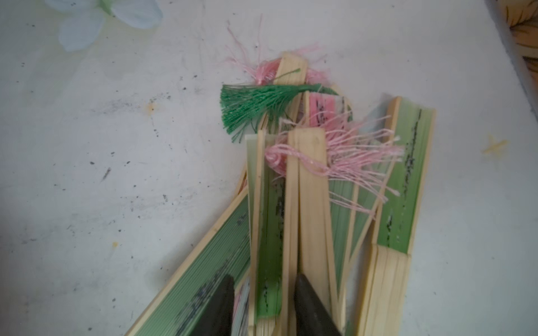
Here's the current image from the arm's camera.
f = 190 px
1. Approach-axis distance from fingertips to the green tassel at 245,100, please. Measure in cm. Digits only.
9.8
